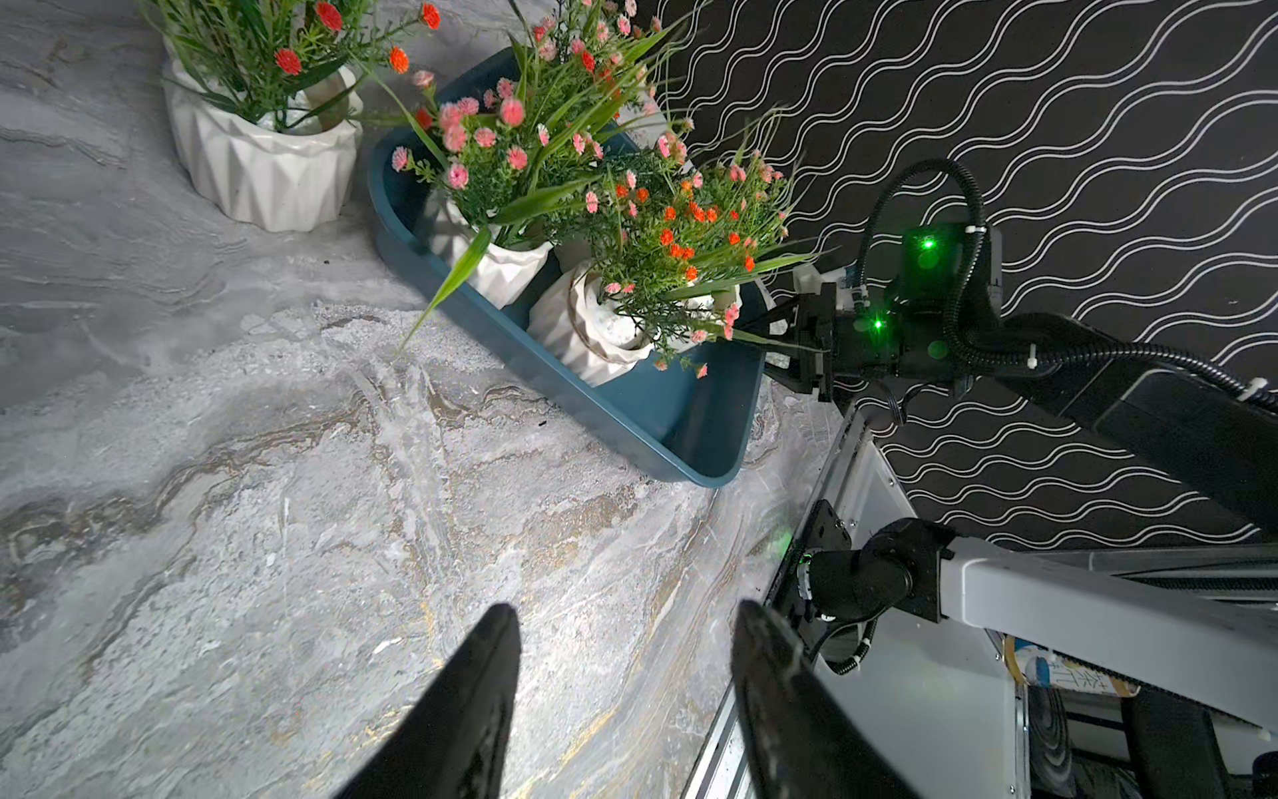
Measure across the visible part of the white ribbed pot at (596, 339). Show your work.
Actual size: about 8.2 cm
Edges: (551, 287), (618, 376)
Apparent size = sqrt((618 - 551)^2 + (376 - 287)^2) = 111 px
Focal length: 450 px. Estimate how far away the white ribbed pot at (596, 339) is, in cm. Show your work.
Depth = focal length * actual size / apparent size = 450 * 8.2 / 111 = 33.2 cm
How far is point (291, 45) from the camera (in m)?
0.23
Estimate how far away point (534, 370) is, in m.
0.33
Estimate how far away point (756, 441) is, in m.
0.54
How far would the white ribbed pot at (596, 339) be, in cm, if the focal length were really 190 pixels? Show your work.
Depth = focal length * actual size / apparent size = 190 * 8.2 / 111 = 14.0 cm
